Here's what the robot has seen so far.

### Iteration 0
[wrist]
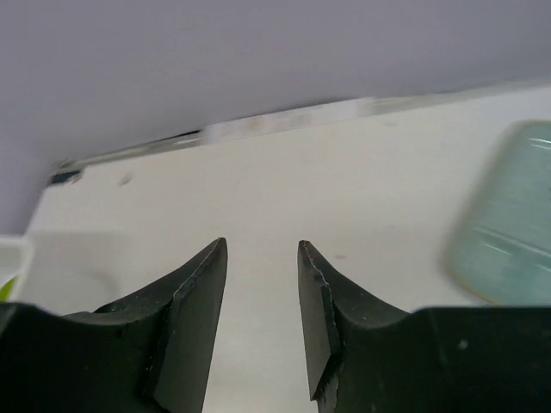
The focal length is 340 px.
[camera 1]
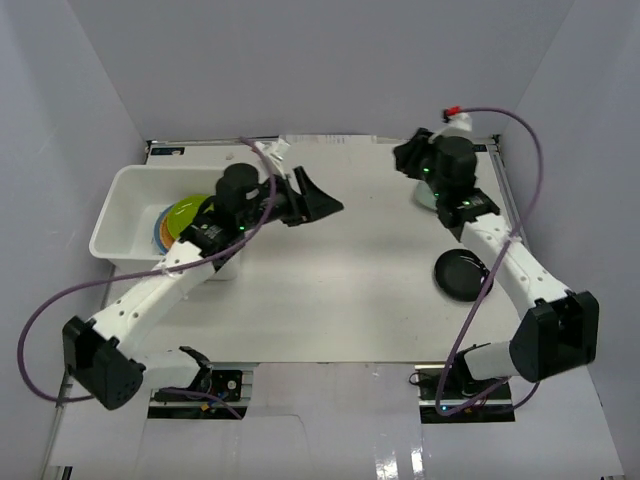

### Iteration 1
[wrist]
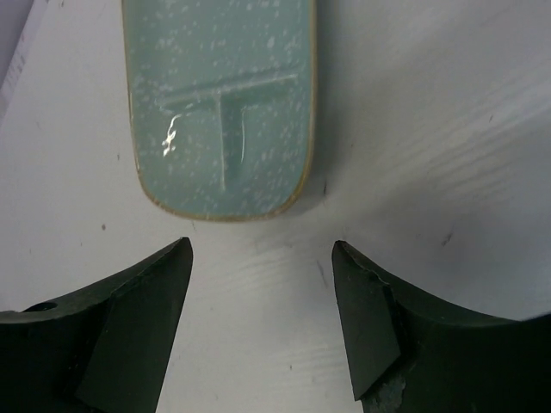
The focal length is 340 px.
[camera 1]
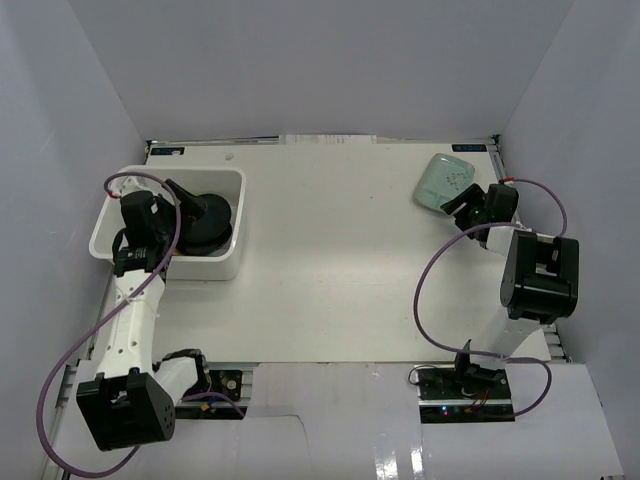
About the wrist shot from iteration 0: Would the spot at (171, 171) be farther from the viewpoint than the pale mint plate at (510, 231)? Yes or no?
Yes.
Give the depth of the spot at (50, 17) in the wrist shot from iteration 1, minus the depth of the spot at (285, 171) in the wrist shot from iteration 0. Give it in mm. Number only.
-206
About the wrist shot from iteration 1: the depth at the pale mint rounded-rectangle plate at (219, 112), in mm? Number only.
190
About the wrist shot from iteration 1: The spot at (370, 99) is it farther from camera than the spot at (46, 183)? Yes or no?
No.
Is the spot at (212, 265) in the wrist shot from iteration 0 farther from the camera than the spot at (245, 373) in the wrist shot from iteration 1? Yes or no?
No.
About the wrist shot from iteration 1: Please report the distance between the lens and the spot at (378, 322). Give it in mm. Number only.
85
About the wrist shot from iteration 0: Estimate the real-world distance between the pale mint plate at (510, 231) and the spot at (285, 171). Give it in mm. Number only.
305
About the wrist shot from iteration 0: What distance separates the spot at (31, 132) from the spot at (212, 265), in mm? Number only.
885
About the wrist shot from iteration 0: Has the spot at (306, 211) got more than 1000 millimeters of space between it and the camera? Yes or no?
No.
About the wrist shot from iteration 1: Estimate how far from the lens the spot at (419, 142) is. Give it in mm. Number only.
140
